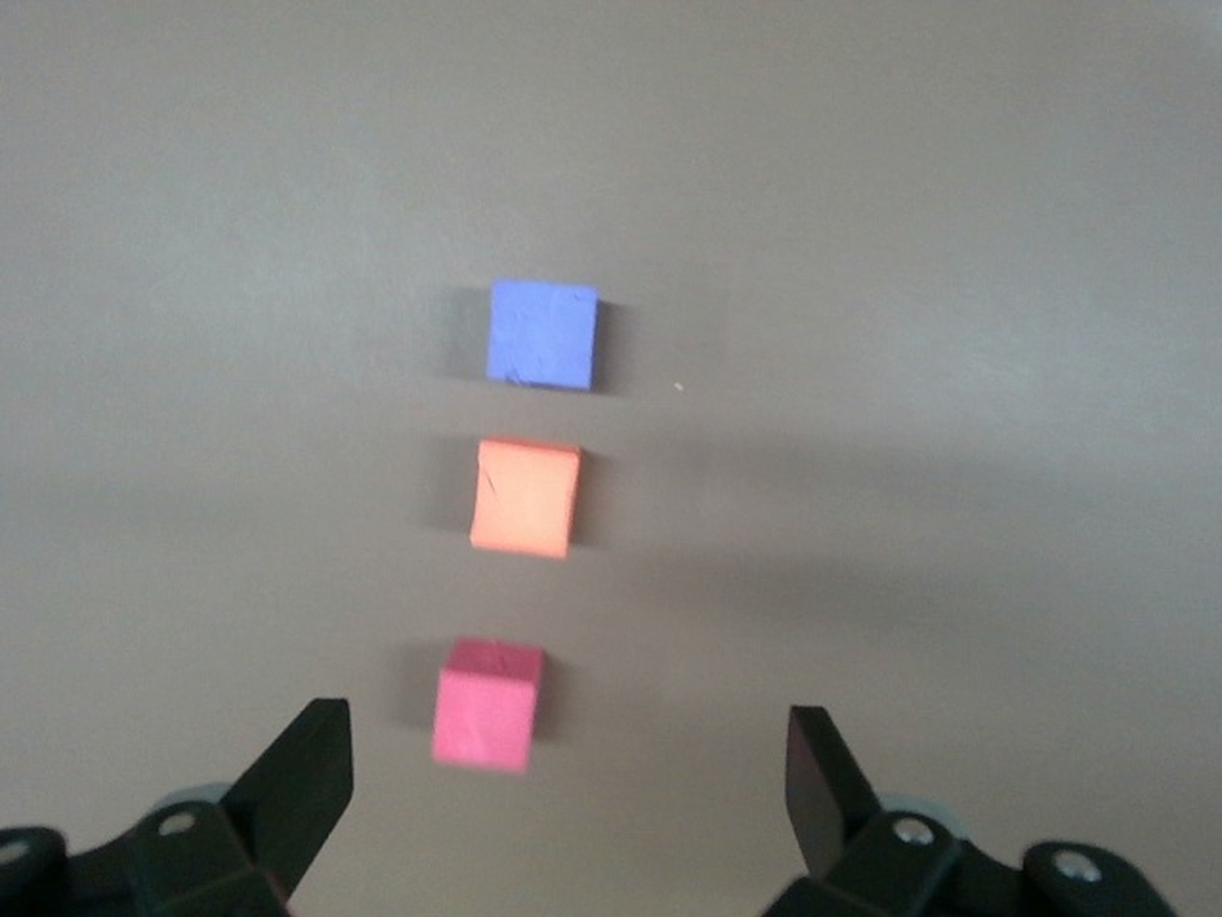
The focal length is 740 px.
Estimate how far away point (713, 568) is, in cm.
51.7
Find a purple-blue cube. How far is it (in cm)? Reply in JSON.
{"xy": [543, 335], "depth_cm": 43.3}
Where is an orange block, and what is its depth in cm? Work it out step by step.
Location: (526, 497)
Opposite edges: (518, 552), (531, 442)
Apparent span = √((531 - 518)² + (552 - 442)²) = 111 px
Physical span ≈ 6.7 cm
Distance from the camera = focal length × physical span / apparent span = 740 × 6.7 / 111 = 44.7 cm
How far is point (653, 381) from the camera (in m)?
0.50
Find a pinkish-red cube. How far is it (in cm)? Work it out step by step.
Location: (485, 705)
Opposite edges: (477, 767), (495, 642)
Apparent span = √((495 - 477)² + (767 - 642)²) = 126 px
Physical span ≈ 8.1 cm
Distance from the camera = focal length × physical span / apparent span = 740 × 8.1 / 126 = 47.6 cm
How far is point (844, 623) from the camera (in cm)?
52.5
